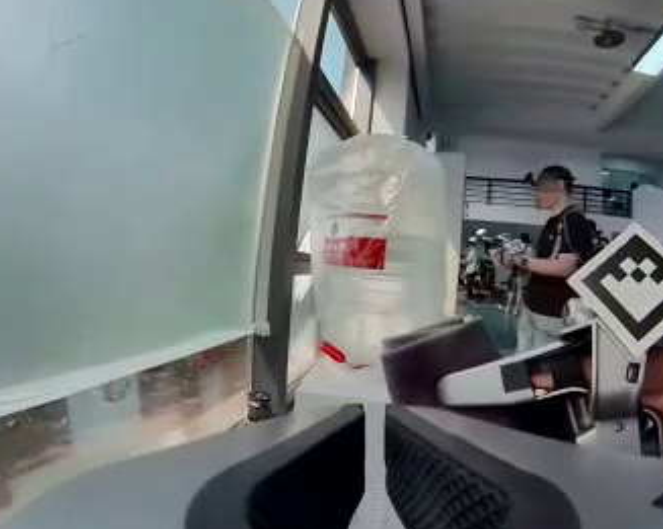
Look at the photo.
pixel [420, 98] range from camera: 2.643 m
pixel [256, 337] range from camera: 1.150 m
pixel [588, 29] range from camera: 1.375 m
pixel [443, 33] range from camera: 1.891 m
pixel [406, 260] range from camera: 0.540 m
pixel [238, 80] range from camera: 0.906 m
